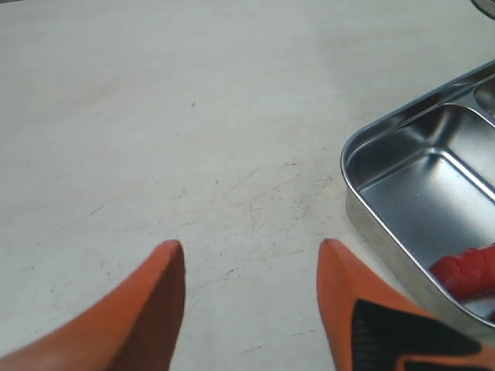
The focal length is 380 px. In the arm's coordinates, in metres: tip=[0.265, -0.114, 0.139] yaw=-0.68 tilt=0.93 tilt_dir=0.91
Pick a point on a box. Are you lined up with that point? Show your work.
Box: at (363, 224)
Going straight down, the gripper lands at: (254, 346)
Error right in the picture ~ 0.077 m
Error up in the picture ~ 0.074 m
Picture right, in the arm's axes = (cos(yaw), sin(yaw)) = (cos(-0.68), sin(-0.68)) = (0.778, -0.629)
Picture up, in the arm's axes = (-sin(yaw), cos(yaw)) = (0.629, 0.778)
Move = error right * picture right + error up * picture up = 0.077 * (0.778, -0.629) + 0.074 * (0.629, 0.778) = (0.106, 0.009) m
New position = tip + move = (0.265, -0.114) + (0.106, 0.009) = (0.371, -0.105) m
Length of the move = sqrt(0.106**2 + 0.009**2) = 0.106 m
Lined up (within 0.02 m)? 0.106 >= 0.02, so no
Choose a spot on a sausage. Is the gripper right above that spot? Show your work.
Sausage: at (465, 270)
Going straight down, the gripper lands at: (254, 346)
Error right in the picture ~ 0.132 m
Error up in the picture ~ 0.039 m
Picture right, in the arm's axes = (cos(yaw), sin(yaw)) = (cos(-0.68), sin(-0.68)) = (0.778, -0.629)
Picture up, in the arm's axes = (-sin(yaw), cos(yaw)) = (0.629, 0.778)
Move = error right * picture right + error up * picture up = 0.132 * (0.778, -0.629) + 0.039 * (0.629, 0.778) = (0.127, -0.053) m
New position = tip + move = (0.265, -0.114) + (0.127, -0.053) = (0.392, -0.167) m
Length of the move = sqrt(0.127**2 + (-0.053)**2) = 0.138 m
Lined up (within 0.02 m)? 0.138 >= 0.02, so no
